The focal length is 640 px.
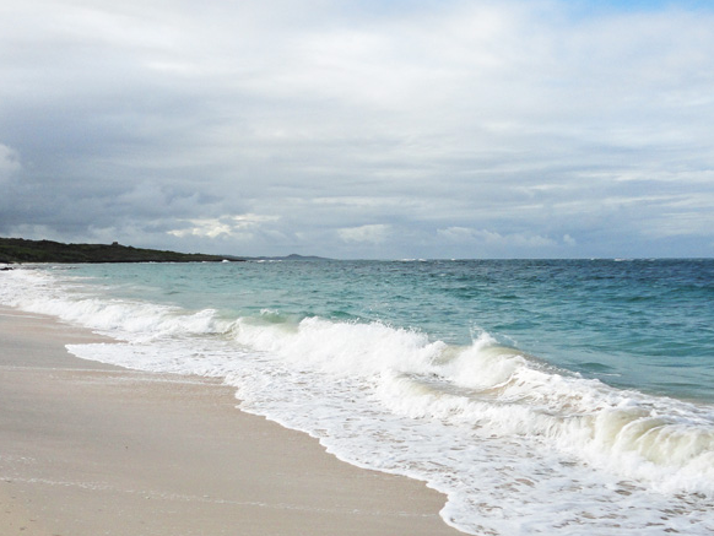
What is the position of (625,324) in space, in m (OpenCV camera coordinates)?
(7.29, 1.63, 18.51)

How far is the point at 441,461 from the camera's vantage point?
20.2ft

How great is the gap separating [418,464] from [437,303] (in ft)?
62.9

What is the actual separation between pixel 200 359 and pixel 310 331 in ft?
10.2

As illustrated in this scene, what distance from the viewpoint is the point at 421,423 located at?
25.4ft

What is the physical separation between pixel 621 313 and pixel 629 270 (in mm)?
42434

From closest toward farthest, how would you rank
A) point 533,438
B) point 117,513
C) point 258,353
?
point 117,513 < point 533,438 < point 258,353

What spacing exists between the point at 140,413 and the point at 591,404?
5.34 metres

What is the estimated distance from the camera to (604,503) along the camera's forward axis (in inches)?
205

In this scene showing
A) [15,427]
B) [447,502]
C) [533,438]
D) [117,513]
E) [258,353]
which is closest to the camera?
[117,513]

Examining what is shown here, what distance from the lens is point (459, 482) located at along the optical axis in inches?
218

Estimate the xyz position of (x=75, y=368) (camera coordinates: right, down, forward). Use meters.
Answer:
(-4.72, 1.69, 10.11)

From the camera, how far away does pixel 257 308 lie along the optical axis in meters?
23.1

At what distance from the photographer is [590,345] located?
48.3 ft

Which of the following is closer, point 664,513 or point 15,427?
point 664,513

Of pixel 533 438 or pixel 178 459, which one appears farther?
pixel 533 438

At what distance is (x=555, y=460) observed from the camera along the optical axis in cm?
638

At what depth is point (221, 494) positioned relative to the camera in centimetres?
472

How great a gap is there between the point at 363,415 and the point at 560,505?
11.0 feet

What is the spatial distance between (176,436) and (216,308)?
16.7 metres

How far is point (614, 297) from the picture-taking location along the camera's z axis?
27.6 m

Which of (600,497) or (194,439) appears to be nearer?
(600,497)

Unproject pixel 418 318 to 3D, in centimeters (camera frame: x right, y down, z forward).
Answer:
(182, 158, 1965)
